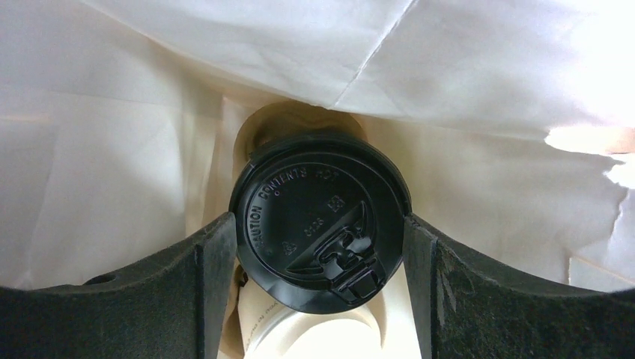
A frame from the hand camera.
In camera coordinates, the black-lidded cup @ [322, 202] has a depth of 14.5 cm.
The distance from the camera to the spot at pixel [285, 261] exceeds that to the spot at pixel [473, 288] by 7.8 cm.
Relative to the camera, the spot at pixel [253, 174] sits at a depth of 13.9 cm.
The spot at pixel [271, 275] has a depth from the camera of 15.3 cm.
